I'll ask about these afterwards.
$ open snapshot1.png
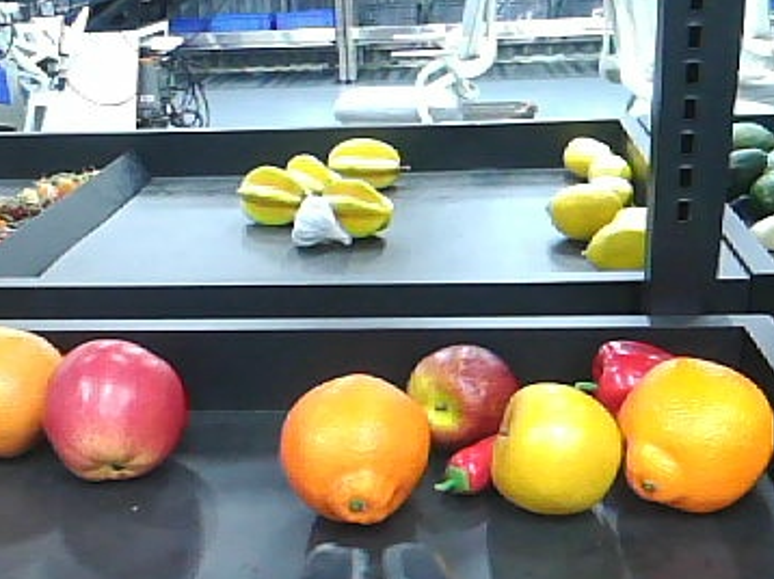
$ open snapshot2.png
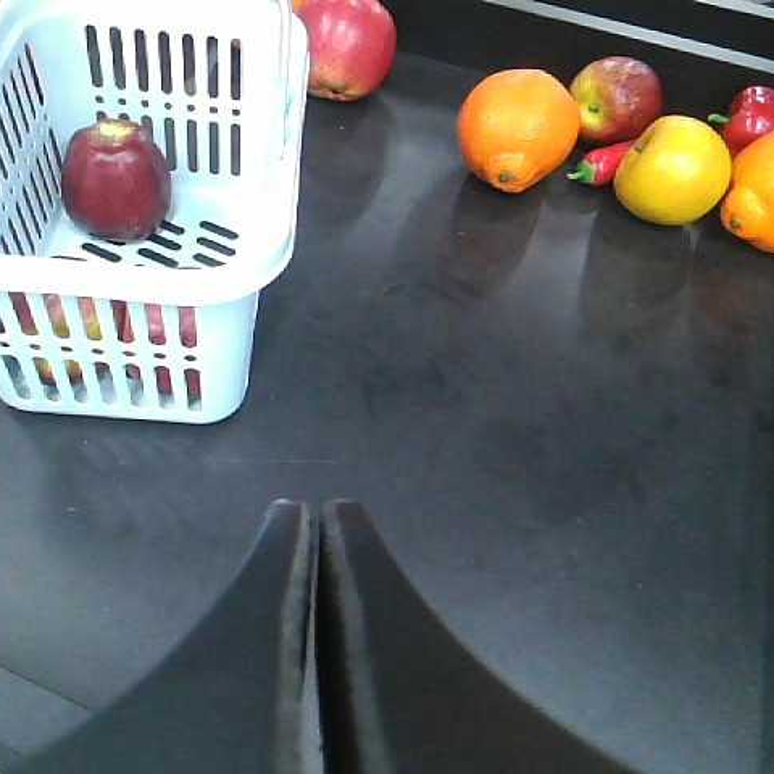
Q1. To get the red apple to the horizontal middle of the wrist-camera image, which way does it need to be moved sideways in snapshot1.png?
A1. right

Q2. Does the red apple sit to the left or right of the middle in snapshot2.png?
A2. left

